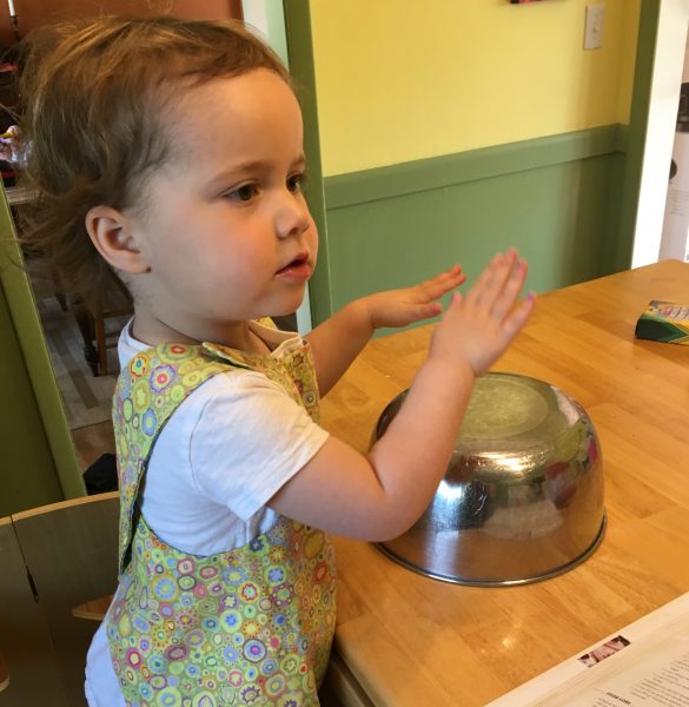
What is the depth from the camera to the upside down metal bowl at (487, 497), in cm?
70.9
